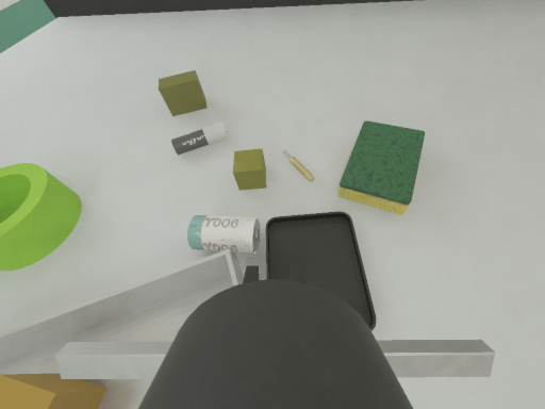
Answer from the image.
closer: the spot at (434, 229) or the spot at (271, 124): the spot at (434, 229)
the cube near (249, 169) camera range: 26 centimeters
the block near (182, 93) or the plug near (299, 167) farther away: the block
lens-to-tray near (320, 256) distance: 22 centimeters
direct distance the spot at (365, 165)–the block near (182, 93): 27 centimeters
range to the sponge near (382, 166): 25 centimeters
the sponge near (382, 166) to the spot at (271, 124) dist: 16 centimeters
